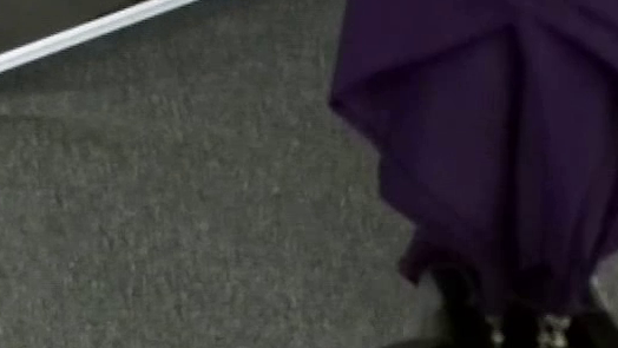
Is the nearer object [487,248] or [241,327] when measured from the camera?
[487,248]

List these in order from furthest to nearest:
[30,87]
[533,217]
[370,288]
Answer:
[370,288], [30,87], [533,217]

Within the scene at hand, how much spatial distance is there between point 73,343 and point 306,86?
12.0 cm

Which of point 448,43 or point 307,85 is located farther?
point 307,85

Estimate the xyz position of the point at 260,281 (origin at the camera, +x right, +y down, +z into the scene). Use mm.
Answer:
(-17, 38, 305)

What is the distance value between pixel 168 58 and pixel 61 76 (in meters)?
0.034

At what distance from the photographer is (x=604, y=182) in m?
0.139

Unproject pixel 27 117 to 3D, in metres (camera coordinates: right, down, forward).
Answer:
(-0.090, -0.018, 0.288)

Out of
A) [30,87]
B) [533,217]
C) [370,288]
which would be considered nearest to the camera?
[533,217]

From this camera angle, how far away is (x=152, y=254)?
0.982 ft

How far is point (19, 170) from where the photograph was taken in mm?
290

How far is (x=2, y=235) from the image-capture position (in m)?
0.293

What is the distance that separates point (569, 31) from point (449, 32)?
1.9 cm

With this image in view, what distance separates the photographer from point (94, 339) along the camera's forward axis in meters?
0.302

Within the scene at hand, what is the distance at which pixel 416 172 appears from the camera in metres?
0.145

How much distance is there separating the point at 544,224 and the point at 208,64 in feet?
0.569

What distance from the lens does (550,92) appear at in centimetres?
13.7

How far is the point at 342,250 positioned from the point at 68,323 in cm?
9.8

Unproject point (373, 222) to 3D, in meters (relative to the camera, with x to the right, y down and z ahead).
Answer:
(0.023, 0.017, 0.306)

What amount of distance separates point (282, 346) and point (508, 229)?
0.591 feet

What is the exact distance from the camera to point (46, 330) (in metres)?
0.300

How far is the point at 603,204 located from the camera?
140 millimetres

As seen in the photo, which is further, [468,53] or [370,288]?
[370,288]
